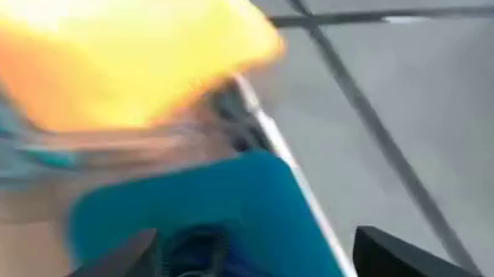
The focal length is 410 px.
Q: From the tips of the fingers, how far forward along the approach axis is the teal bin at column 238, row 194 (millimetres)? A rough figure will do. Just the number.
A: 139
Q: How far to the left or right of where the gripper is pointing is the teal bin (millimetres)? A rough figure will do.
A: left 4
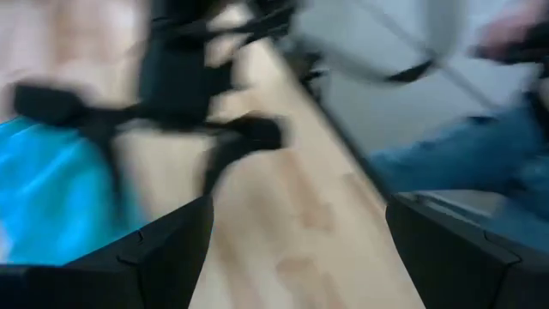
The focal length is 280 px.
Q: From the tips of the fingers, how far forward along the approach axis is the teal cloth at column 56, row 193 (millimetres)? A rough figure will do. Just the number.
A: 129
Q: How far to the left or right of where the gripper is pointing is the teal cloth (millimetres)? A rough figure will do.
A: left 214
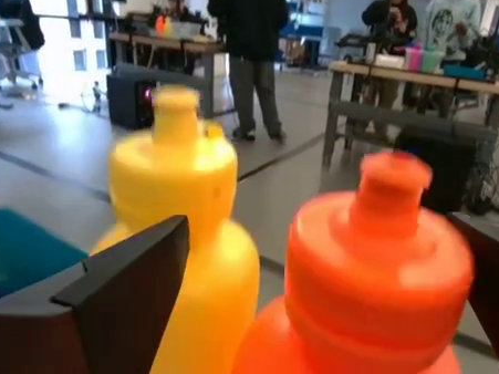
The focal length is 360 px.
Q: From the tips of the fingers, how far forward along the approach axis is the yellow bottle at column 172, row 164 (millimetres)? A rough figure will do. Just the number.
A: 18
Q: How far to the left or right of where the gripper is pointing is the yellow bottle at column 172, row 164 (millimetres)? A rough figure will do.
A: left 51
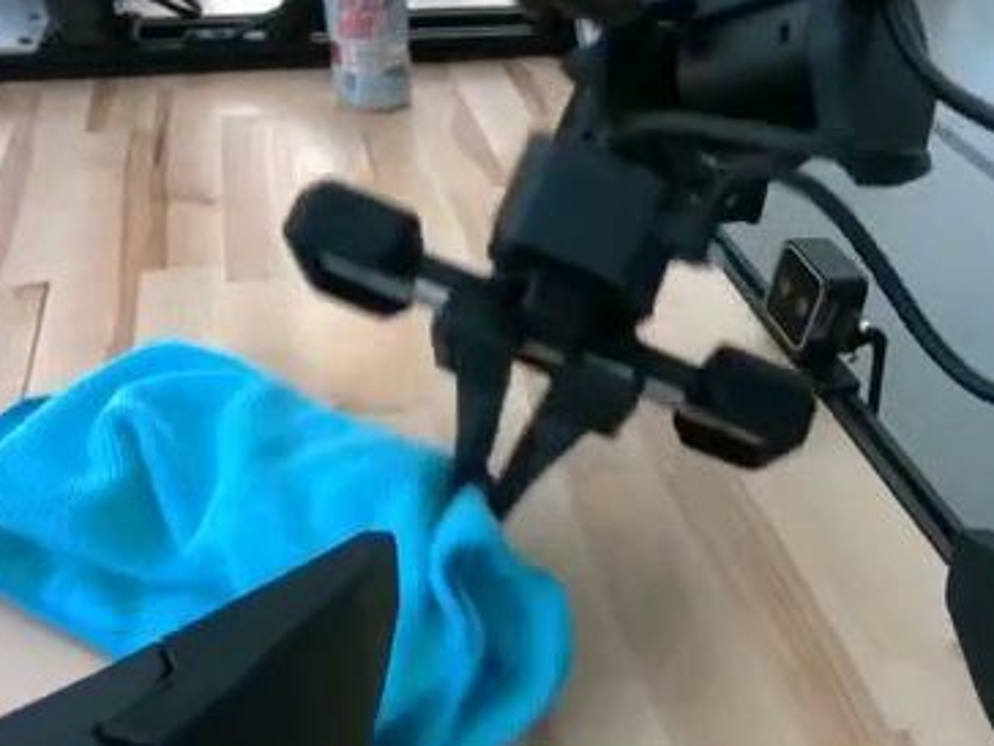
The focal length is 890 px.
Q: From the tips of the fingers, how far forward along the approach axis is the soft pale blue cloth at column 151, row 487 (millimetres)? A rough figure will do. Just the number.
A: 200
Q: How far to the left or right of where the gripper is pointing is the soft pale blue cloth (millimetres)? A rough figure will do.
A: left 177
